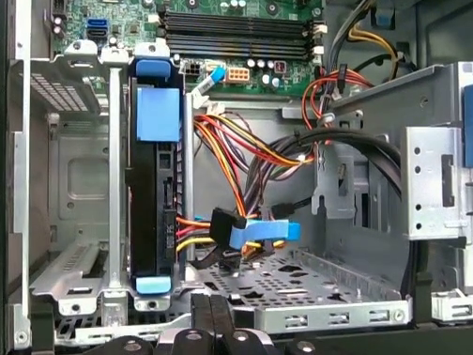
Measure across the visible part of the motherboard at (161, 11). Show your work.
Actual size ≈ 23.9 cm
Opposite edges: (52, 8), (319, 17)
Size in pixels = √((319 − 52)² + (17 − 8)²) = 267 px
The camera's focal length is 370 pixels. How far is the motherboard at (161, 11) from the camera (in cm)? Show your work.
Depth = focal length × actual size / size in pixels = 370 × 23.9 / 267 = 33.1 cm
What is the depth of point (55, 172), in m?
0.322
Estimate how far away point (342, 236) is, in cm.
32.1
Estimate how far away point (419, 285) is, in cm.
18.8
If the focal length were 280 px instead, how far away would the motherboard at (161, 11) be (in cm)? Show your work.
Depth = focal length × actual size / size in pixels = 280 × 23.9 / 267 = 25.1 cm
